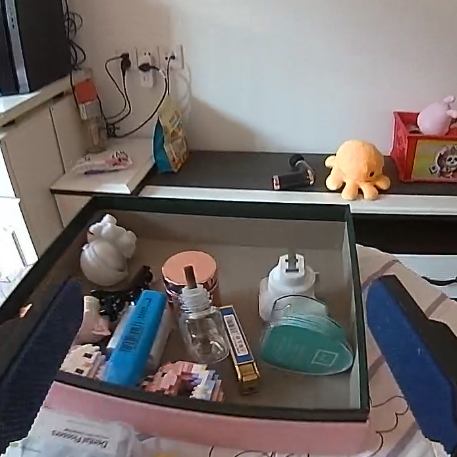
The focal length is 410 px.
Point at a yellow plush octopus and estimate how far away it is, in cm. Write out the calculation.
Position in the image: (355, 166)
Edges: (356, 139), (358, 198)
Span in the image = √((358 − 356)² + (198 − 139)²) = 59 px
Real span ≈ 16.4 cm
Depth = focal length × real span / span in the image = 410 × 16.4 / 59 = 114.0 cm
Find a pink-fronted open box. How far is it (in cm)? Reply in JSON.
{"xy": [217, 423], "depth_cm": 20.6}
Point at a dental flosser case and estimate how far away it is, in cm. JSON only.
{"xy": [76, 450], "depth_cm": 19.3}
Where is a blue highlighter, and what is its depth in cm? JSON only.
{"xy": [135, 338], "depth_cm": 26.9}
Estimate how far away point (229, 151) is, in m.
1.428
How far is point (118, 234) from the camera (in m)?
0.383
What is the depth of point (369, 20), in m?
1.164
